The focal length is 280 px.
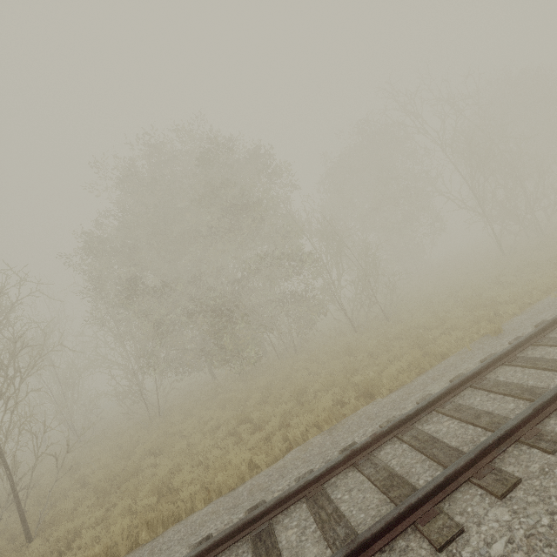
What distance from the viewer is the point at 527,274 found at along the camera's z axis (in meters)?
13.3

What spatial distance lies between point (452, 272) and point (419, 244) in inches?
349

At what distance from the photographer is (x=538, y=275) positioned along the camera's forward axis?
1227cm

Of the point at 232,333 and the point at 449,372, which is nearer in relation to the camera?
the point at 449,372

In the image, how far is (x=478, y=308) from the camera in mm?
10375

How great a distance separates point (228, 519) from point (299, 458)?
1.82 metres

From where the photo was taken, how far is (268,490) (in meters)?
5.30

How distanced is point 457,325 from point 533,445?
7.04 m

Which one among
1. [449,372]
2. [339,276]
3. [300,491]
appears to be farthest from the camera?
[339,276]

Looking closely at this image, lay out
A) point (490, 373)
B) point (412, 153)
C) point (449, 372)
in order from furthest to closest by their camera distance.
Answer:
point (412, 153)
point (449, 372)
point (490, 373)

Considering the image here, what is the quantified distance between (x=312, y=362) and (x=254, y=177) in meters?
11.7

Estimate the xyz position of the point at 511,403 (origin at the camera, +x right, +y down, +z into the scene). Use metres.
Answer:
(4.02, 2.15, 4.80)

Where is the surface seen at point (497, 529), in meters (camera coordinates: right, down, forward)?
(2.38, 2.73, 3.03)

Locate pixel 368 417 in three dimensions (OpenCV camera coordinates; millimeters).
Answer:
(2119, 3265, 6551)

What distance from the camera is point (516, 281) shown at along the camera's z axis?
1273 centimetres

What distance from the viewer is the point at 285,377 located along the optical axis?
1338 centimetres

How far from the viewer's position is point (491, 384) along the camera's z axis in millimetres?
5457

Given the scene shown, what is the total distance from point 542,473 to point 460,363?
13.4ft

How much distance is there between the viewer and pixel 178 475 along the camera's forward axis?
8.16 m

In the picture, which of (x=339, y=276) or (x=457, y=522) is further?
(x=339, y=276)

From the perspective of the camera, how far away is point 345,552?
3234mm

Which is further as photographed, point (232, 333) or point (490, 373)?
point (232, 333)

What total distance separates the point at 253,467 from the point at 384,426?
3803 millimetres
